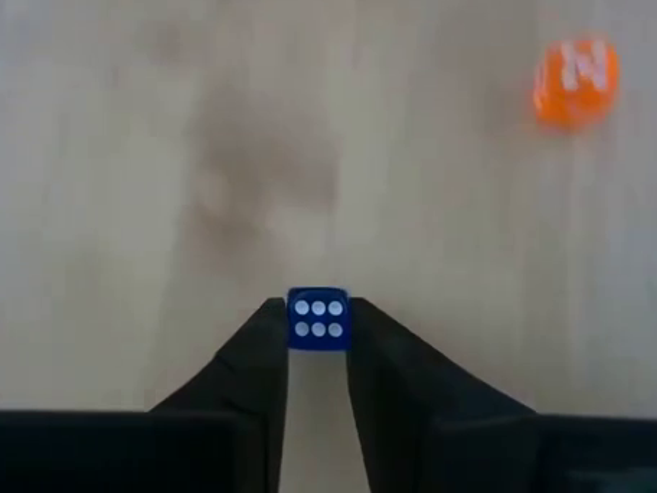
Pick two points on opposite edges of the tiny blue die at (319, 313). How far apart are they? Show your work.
Actual size ~ 1.4 cm
Edge pixels: (319, 287), (319, 351)
Size in pixels = 351 - 287 = 64 px
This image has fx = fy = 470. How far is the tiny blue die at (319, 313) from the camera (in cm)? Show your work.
Distance = focal length * actual size / size in pixels = 470 * 1.4 / 64 = 10.3 cm
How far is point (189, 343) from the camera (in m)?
0.13
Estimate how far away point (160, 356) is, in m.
0.13
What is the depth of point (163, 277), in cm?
13.9
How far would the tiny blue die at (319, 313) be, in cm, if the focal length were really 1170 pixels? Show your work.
Distance = focal length * actual size / size in pixels = 1170 * 1.4 / 64 = 25.6 cm
